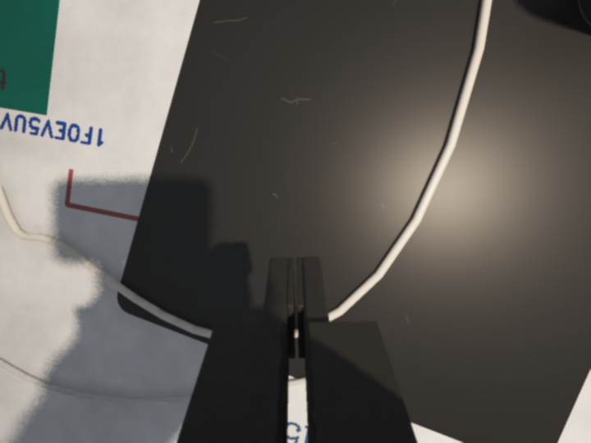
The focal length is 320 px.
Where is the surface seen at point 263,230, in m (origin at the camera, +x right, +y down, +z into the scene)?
(-0.022, 0.007, 0.217)

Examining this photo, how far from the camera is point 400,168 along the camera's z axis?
20.4 cm

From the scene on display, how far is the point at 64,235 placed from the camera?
23.5cm

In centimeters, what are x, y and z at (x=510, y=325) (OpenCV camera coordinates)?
(13.9, 6.7, 20.3)

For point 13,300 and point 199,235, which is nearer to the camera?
point 199,235

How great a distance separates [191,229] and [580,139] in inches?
10.02

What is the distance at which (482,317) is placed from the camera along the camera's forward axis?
20.5cm

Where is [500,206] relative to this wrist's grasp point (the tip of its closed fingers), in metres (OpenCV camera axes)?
(0.129, -0.031, 0.086)

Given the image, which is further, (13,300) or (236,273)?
(13,300)

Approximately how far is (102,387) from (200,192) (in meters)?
0.17

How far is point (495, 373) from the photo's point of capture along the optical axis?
0.21 meters

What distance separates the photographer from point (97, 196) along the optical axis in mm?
230

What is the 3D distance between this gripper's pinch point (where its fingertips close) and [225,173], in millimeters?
127

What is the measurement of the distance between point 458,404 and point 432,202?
0.14 m

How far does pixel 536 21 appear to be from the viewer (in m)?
0.19

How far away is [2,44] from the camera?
0.23 m

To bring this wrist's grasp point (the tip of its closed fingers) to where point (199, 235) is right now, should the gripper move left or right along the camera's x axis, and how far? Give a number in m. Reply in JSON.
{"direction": "left", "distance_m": 0.068}

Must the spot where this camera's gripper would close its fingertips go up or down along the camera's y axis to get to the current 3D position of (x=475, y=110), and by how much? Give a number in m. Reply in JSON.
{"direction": "up", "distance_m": 0.091}

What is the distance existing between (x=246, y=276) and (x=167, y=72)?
15.2 centimetres

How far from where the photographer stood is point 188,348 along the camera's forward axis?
0.755ft

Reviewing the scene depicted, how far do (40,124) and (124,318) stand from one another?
156mm

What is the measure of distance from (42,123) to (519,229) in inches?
13.28

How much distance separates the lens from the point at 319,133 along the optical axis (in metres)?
0.21

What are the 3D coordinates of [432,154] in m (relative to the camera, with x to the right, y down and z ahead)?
(0.088, -0.043, 0.202)

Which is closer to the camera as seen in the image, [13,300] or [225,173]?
[225,173]
